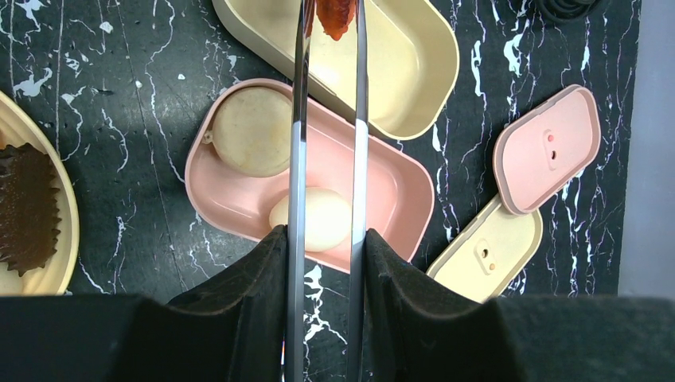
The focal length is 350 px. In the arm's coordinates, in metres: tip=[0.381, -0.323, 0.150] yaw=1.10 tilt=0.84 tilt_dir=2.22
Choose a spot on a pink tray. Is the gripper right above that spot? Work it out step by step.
Pink tray: pixel (232, 198)
Where the gripper would land: (255, 197)
Offset right in the picture ≈ -0.017 m
Offset up in the picture ≈ -0.001 m
Picture right, in the arm's axes = (cos(yaw), sin(yaw)) = (cos(1.10), sin(1.10)) = (0.454, 0.891)
Picture up, in the arm's axes = (-sin(yaw), cos(yaw)) = (-0.891, 0.454)
Move = offset right × picture right + offset up × picture up = -0.017 × (0.454, 0.891) + (-0.001) × (-0.891, 0.454) = (-0.007, -0.016) m
New position = tip + move = (0.381, -0.323) + (-0.007, -0.016) = (0.374, -0.339) m
Length of the move = √((-0.007)² + (-0.016)²) = 0.017 m
Lined up (within 0.02 m)? 0.017 < 0.02, so yes
